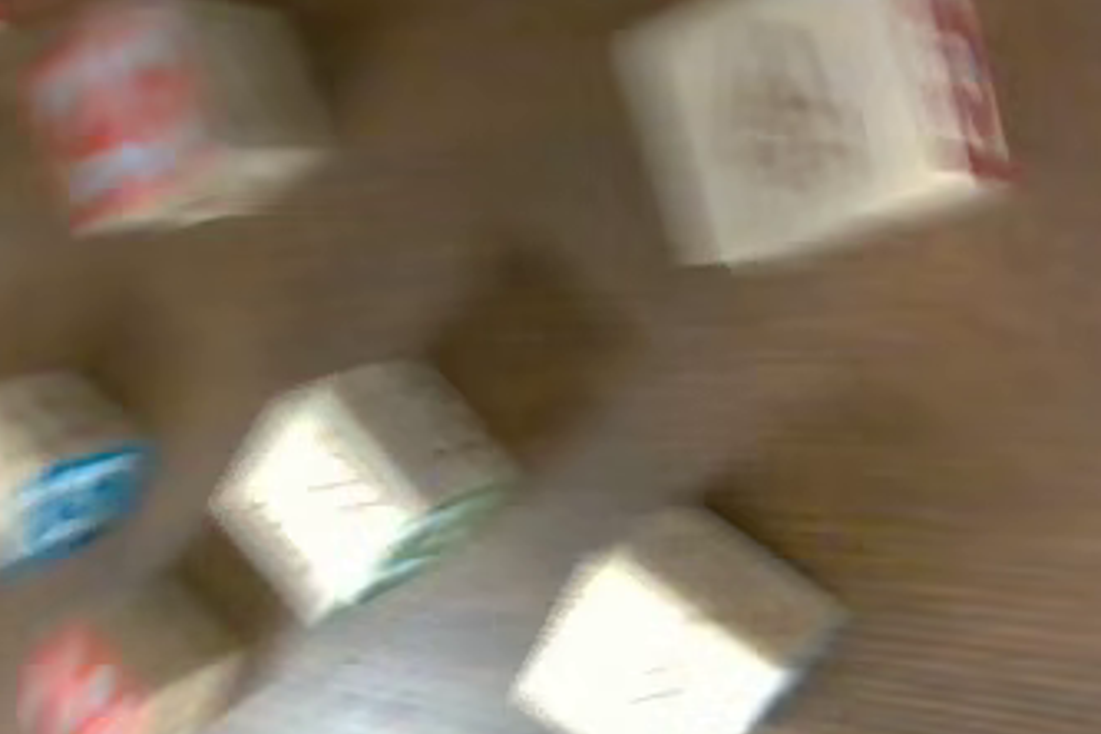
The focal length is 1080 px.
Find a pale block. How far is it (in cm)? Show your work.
Position in the image: (686, 633)
Edge pixels: (573, 576), (762, 716)
Span in the image = √((762 - 573)² + (716 - 576)²) = 235 px
Physical span ≈ 3.3 cm
Distance = focal length × physical span / span in the image = 1080 × 3.3 / 235 = 15.2 cm
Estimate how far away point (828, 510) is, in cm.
16.7
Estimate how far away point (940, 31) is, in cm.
14.2
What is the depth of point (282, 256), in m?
0.218
